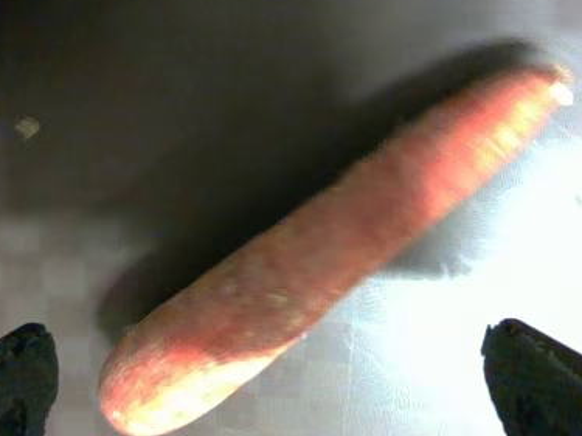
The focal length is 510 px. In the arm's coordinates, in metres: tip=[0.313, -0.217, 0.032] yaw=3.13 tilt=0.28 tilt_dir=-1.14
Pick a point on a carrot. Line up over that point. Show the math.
Carrot: at (222, 329)
Spot straight below the gripper: (270, 311)
Error right in the image ≈ -0.010 m
Error up in the image ≈ -0.004 m
Image right, in the arm's axes = (cos(yaw), sin(yaw)) = (cos(3.13), sin(3.13)) = (-1.000, 0.012)
Image up, in the arm's axes = (-sin(yaw), cos(yaw)) = (-0.012, -1.000)
Move = error right × image right + error up × image up = -0.010 × (-1.000, 0.012) + (-0.004) × (-0.012, -1.000) = (0.010, 0.004) m
New position = tip + move = (0.313, -0.217) + (0.010, 0.004) = (0.323, -0.213) m
Length of the move = √(0.010² + 0.004²) = 0.011 m
Lined up before moving (within 0.02 m)? 0.011 < 0.02, so yes
